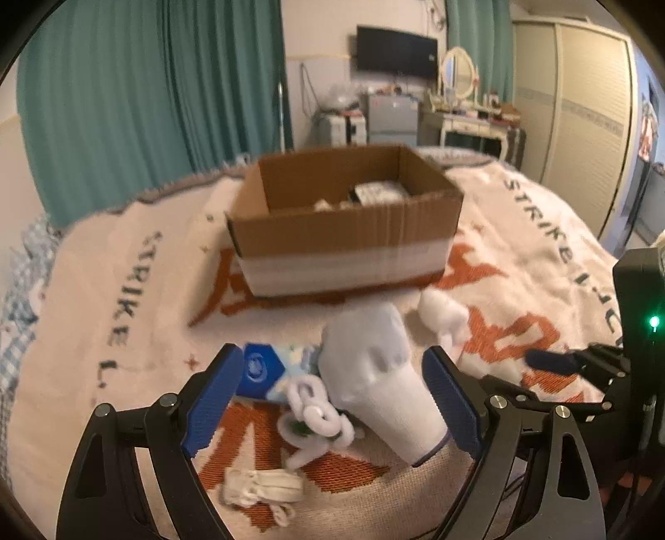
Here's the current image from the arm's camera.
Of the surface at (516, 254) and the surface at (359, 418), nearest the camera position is the surface at (359, 418).
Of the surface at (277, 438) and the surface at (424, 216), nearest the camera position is the surface at (277, 438).
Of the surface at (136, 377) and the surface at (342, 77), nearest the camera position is the surface at (136, 377).
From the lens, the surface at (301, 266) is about 22.9 centimeters away.
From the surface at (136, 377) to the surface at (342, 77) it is 223.1 centimeters.
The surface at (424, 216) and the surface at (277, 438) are 22.7 centimeters apart.
